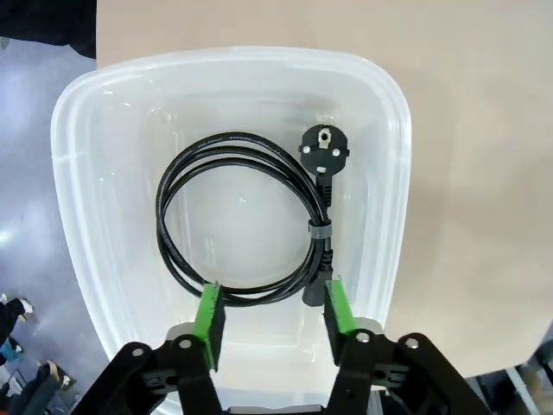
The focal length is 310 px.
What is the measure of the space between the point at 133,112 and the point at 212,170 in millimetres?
84

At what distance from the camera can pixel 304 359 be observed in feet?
1.133

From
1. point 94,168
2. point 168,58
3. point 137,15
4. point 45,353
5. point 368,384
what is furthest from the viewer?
point 45,353

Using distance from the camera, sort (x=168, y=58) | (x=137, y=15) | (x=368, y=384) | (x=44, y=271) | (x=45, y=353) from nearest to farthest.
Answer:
(x=368, y=384)
(x=168, y=58)
(x=137, y=15)
(x=44, y=271)
(x=45, y=353)

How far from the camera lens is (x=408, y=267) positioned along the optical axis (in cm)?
29.7

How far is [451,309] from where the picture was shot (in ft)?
1.031

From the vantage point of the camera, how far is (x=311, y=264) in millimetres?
269

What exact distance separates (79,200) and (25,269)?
1909 mm

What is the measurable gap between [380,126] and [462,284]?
24.7 centimetres

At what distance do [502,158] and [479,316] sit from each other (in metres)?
0.198

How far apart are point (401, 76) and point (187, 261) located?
9.88 inches

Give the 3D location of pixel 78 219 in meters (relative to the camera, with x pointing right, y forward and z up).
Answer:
(-0.137, 0.187, -0.005)

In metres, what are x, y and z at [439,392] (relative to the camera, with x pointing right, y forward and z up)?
(0.049, 0.073, -0.053)

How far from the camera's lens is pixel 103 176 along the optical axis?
0.680 ft

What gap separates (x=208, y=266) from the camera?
0.301 meters

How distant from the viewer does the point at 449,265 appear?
0.965 ft

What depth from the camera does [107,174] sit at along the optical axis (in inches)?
8.37

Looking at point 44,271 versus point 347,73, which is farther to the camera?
point 44,271

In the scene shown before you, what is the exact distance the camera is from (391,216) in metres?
0.163

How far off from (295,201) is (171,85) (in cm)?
14.1

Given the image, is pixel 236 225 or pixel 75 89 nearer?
pixel 75 89

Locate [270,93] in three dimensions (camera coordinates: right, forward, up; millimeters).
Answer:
(-5, 233, 93)

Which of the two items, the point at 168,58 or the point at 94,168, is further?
the point at 94,168
